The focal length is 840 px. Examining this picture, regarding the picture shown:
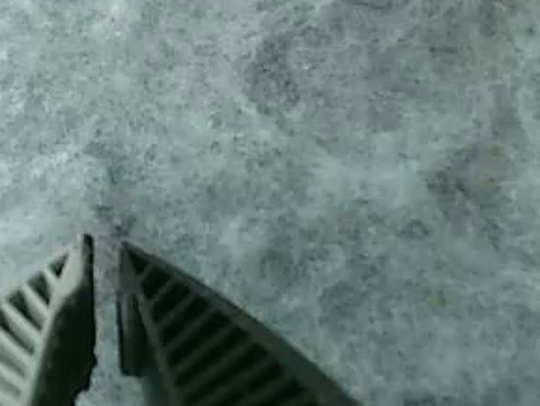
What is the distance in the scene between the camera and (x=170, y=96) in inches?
6.03

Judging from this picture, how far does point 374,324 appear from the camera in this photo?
148 mm

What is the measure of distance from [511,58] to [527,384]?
5.7 centimetres

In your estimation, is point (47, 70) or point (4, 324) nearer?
point (4, 324)

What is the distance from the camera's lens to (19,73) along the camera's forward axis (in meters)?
0.152

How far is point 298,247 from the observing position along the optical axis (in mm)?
149

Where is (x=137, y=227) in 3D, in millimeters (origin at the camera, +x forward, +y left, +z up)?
(148, 24, -4)

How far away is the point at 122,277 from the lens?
12.8cm

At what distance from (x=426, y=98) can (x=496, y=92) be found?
0.041 feet

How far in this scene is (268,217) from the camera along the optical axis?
0.492 ft

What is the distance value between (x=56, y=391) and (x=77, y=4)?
7.9 cm

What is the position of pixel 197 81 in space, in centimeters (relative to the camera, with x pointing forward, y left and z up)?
(15.4, 1.3, 2.2)

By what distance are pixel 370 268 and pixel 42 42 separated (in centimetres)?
7.3

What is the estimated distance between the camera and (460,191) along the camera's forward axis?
0.153 m

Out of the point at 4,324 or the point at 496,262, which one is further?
the point at 496,262

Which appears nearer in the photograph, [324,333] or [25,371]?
[25,371]

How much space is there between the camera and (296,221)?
15.0cm

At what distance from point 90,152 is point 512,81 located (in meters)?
0.078

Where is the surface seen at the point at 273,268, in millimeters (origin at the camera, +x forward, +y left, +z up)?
(148, -1, -11)

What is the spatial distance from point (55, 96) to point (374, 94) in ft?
0.192

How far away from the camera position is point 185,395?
102 millimetres
